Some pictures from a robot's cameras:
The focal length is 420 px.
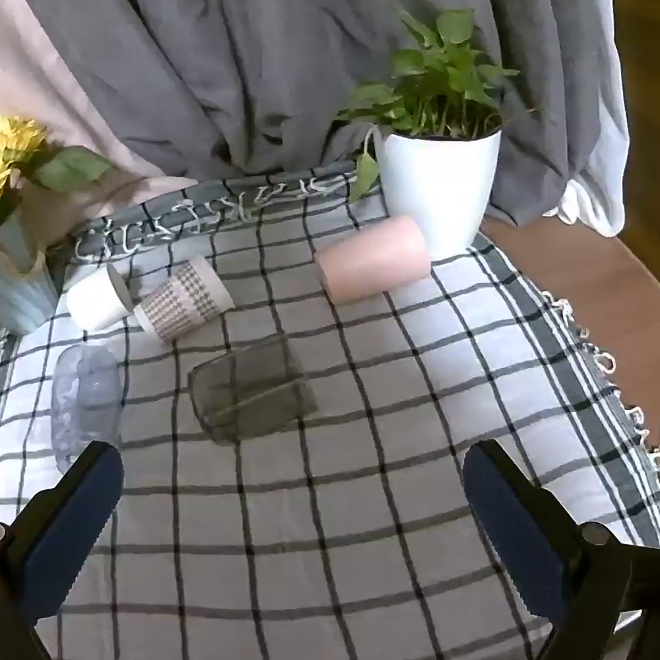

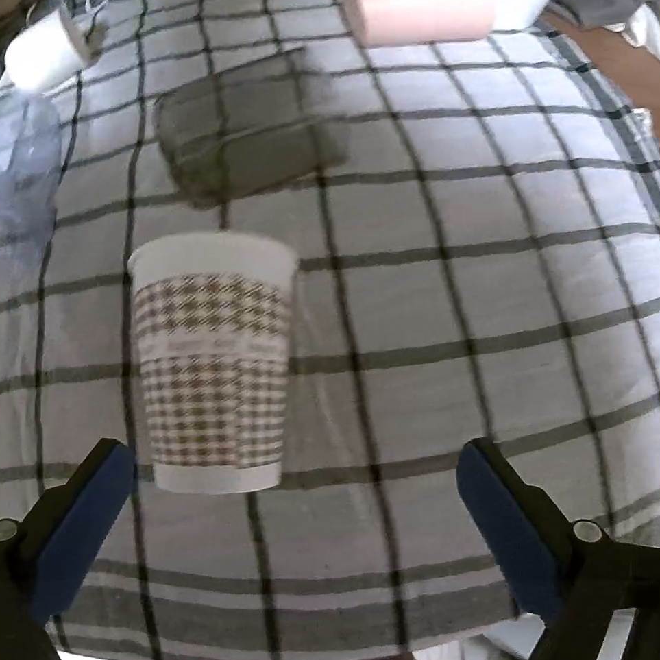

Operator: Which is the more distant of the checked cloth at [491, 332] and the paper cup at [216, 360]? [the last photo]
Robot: the checked cloth
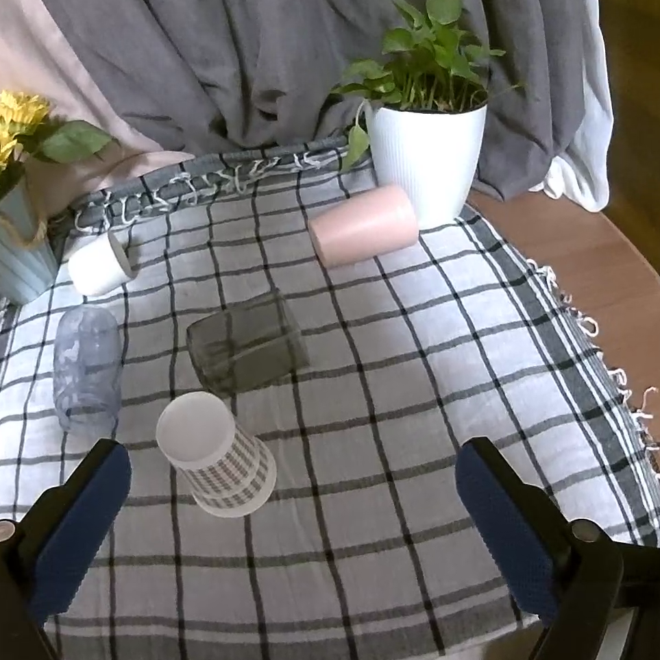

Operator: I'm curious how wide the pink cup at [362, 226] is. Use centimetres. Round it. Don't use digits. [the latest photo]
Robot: seven centimetres
